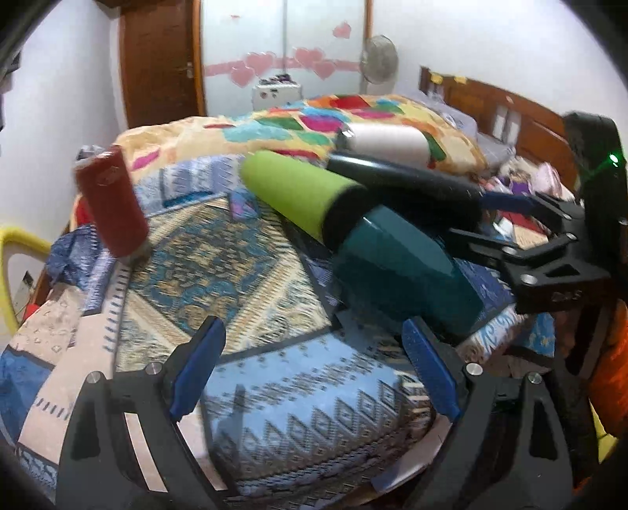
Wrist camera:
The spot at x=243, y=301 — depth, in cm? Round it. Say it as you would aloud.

Eighteen centimetres.

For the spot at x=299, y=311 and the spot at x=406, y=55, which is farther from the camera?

The spot at x=406, y=55.

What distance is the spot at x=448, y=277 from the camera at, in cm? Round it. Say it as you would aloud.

Twelve centimetres.

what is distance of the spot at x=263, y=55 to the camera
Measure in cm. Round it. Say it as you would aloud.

One hundred forty-six centimetres.

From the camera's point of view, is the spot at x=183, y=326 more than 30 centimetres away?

Nope.

